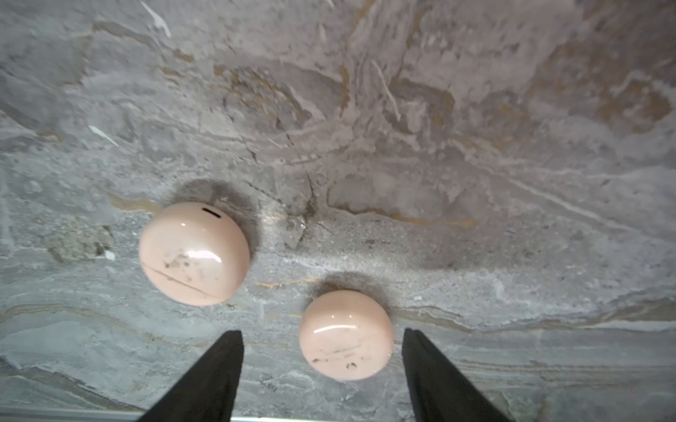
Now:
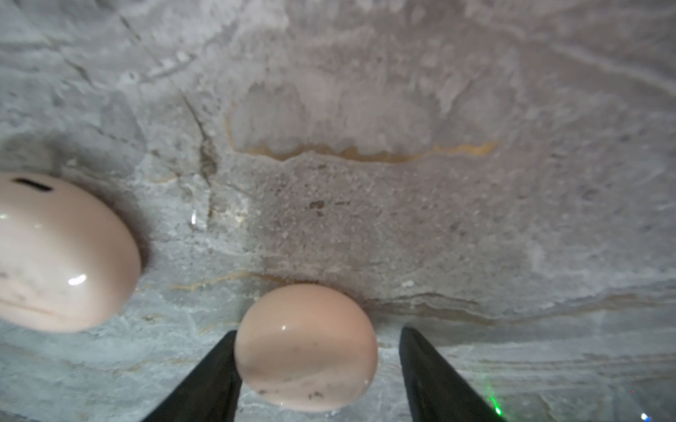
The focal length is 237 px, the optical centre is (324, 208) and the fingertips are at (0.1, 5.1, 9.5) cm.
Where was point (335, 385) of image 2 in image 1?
[366, 359]
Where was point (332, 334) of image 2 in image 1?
[368, 325]
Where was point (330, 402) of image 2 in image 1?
[360, 372]
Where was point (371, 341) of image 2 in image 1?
[390, 335]
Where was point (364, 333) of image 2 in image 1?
[387, 328]
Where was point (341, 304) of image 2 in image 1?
[373, 307]
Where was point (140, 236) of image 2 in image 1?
[250, 248]
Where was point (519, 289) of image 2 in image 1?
[488, 309]
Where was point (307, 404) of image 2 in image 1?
[343, 373]
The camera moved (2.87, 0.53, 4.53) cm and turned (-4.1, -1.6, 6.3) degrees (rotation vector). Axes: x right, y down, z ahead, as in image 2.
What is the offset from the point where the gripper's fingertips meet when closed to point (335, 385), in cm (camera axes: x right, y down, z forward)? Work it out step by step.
In image 1: (366, 359)
Lens distortion: small
With the camera's turn undone = (366, 359) rotated by (4.1, 1.6, -6.3) degrees = (386, 331)
Shift in y = 331 - 385 = -54 px
Pixels from centre = 331 - 208 = 123 px
Depth = (focal length * move down - pixels from centre * move ahead) / shift = (237 * 0.53 - 123 * 4.53) / (-54) = (125.61 - 557.19) / (-54) = -431.58 / (-54) = 8.0 cm
Right of the camera: about 0.4 cm
Down from the camera: about 5.6 cm
From the fingertips = (right, down, depth) - fingertips = (0.4, 5.6, 8.0) - (0.1, 5.1, 9.5) = (0.3, 0.5, -1.5) cm
Would closing now pinch that exact spot? yes
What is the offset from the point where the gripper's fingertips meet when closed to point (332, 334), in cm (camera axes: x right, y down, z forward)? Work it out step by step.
In image 1: (368, 325)
Lens distortion: small
With the camera's turn undone = (368, 325) rotated by (4.1, 1.6, -6.3) degrees = (385, 300)
Shift in x = 385 - 332 = 53 px
Pixels from centre = 385 - 324 = 61 px
Depth = (focal length * move right - pixels from centre * move ahead) / shift = (237 * 2.87 - 61 * 4.53) / 53 = (680.19 - 276.33) / 53 = 403.86 / 53 = 7.6 cm
Right of the camera: about 0.2 cm
Down from the camera: about 3.8 cm
From the fingertips = (right, down, depth) - fingertips = (0.2, 3.8, 7.6) - (0.1, 5.1, 9.5) = (0.1, -1.3, -1.9) cm
Would closing now pinch that exact spot? no
